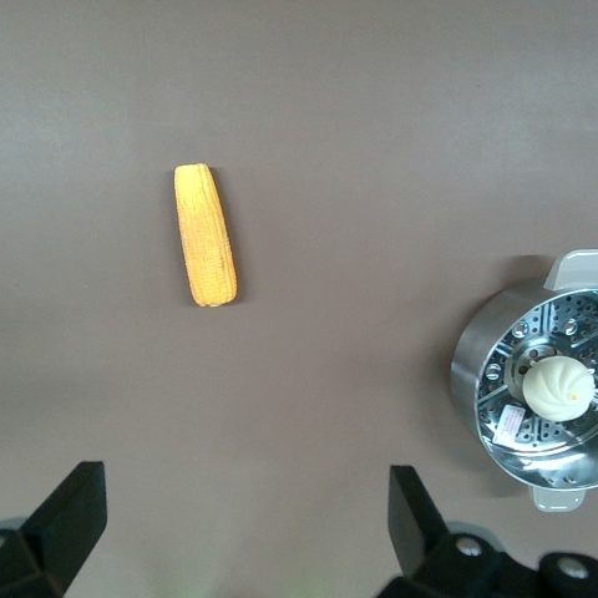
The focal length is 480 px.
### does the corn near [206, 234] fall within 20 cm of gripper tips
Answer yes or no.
No

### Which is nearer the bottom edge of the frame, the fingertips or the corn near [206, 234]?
The fingertips

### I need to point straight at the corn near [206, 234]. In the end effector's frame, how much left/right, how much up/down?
Left by 6.7 cm / up by 8.9 cm

